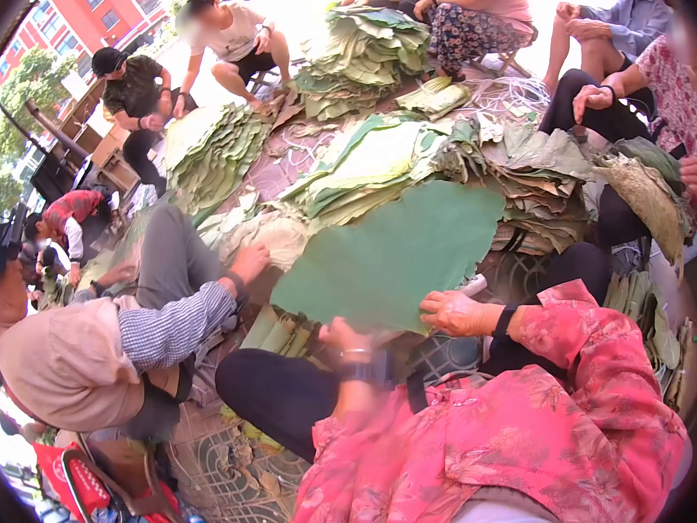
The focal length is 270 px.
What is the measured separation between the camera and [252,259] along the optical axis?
2.027 ft

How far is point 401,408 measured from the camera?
0.371m

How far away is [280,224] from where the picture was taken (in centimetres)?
89.4

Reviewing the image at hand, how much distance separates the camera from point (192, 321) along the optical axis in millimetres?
424

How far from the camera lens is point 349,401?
1.273ft

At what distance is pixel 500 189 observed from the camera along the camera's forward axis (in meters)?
0.533

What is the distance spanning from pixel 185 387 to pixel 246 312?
15.01 inches

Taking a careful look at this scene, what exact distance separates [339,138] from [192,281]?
802 mm

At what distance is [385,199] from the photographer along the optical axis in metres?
0.656

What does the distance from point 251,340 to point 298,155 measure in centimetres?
78.2

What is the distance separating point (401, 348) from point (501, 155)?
0.571 m

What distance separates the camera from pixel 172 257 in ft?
1.891

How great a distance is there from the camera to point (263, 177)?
110.8 centimetres

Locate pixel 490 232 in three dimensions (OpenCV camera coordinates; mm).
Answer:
(311, -61, 526)

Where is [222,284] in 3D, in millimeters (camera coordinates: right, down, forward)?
(-266, 51, 525)

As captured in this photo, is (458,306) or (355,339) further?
(355,339)

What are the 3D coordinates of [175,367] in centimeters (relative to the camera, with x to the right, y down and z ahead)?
(-38.6, 24.1, 47.5)

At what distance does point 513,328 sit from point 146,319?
1.959ft

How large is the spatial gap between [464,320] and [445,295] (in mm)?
66
